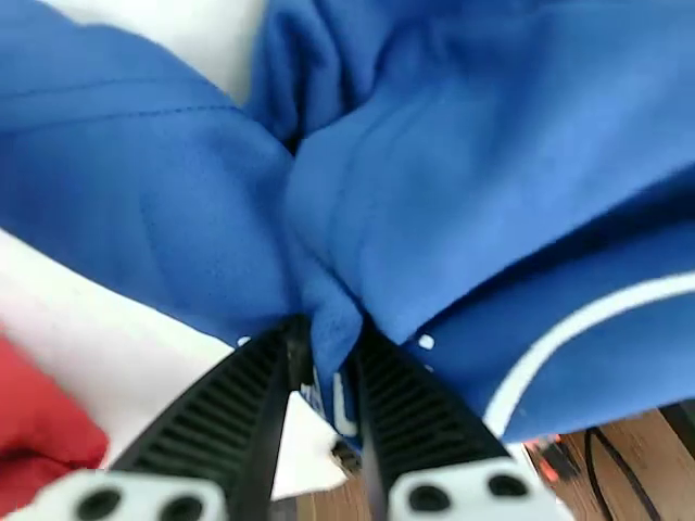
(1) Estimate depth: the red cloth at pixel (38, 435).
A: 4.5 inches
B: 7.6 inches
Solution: B
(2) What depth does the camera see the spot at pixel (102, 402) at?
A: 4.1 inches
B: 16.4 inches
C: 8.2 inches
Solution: C
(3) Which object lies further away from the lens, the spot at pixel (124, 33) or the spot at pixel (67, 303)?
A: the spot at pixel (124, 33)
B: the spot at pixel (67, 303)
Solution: B
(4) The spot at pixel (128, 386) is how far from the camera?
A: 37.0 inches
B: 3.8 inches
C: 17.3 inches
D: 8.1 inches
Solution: D
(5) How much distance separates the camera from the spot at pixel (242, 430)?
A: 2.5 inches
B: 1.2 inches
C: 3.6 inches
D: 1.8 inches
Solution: C
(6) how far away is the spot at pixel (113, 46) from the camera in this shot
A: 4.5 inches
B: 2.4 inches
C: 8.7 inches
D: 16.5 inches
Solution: A
